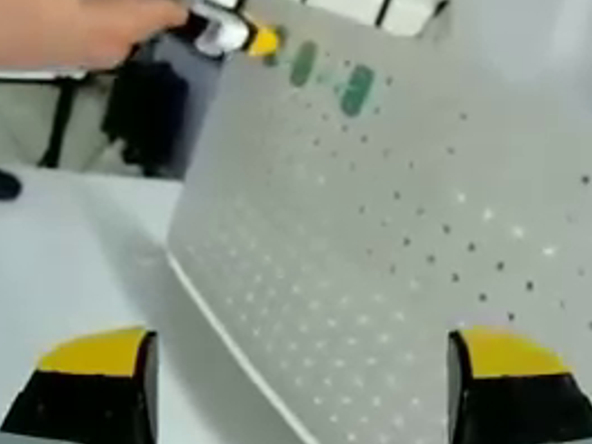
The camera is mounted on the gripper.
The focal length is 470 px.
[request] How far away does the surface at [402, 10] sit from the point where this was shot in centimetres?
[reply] Its depth is about 372.3 centimetres.
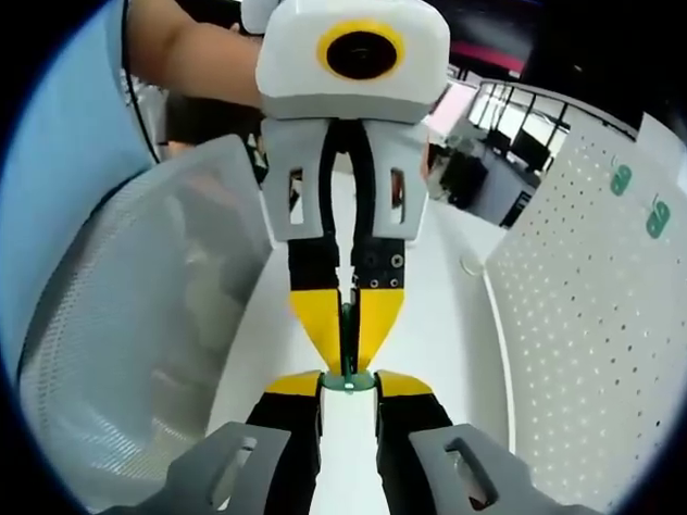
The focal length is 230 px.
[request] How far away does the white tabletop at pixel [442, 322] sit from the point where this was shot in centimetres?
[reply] Its depth is about 30.7 centimetres.
